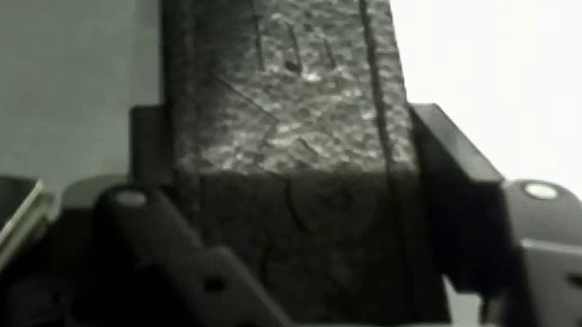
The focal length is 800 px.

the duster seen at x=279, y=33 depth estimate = 17.1 cm
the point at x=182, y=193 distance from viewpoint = 15.2 cm
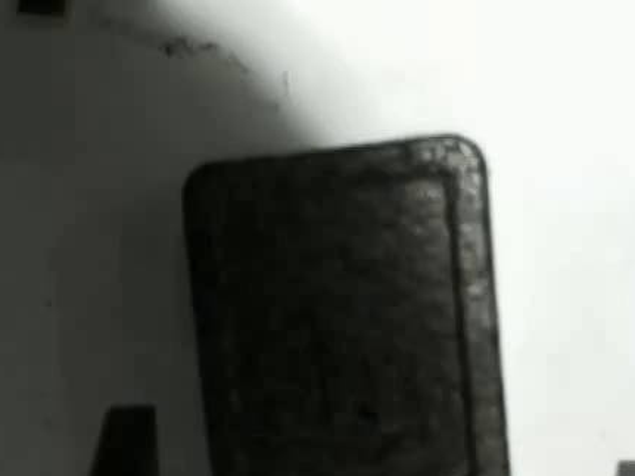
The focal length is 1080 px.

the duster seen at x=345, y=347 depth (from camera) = 18.7 cm
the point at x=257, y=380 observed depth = 18.8 cm
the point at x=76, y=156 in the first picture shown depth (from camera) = 23.7 cm
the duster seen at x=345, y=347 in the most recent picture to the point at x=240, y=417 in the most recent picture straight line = 2.2 cm
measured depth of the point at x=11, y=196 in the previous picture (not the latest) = 11.5 cm
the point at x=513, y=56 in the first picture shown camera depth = 23.5 cm
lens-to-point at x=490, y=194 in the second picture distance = 20.2 cm
